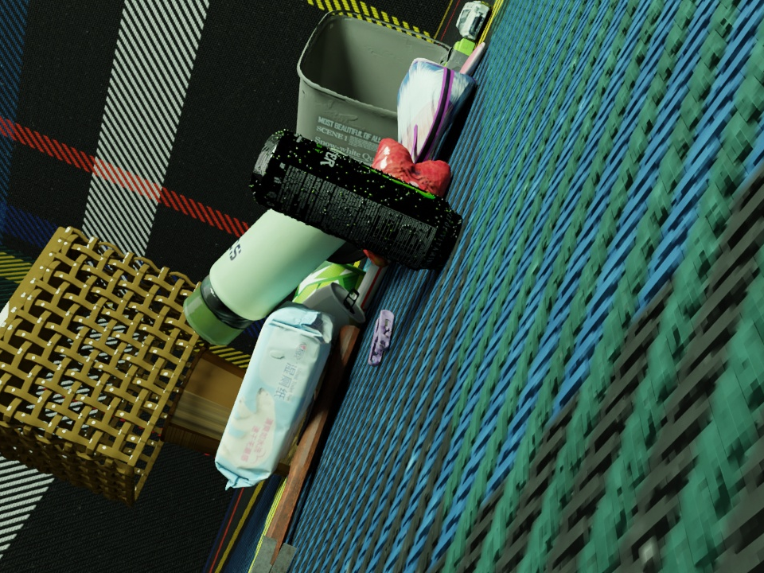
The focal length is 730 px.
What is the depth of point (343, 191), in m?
0.460
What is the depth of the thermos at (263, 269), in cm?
73.3
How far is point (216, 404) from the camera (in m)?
0.898
